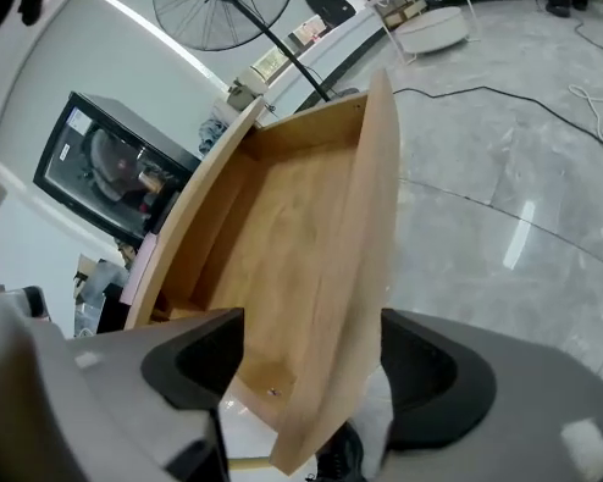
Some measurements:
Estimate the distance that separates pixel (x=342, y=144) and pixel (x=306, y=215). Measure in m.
0.124
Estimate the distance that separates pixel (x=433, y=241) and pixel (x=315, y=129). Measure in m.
0.374
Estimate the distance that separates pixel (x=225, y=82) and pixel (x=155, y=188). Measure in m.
1.176
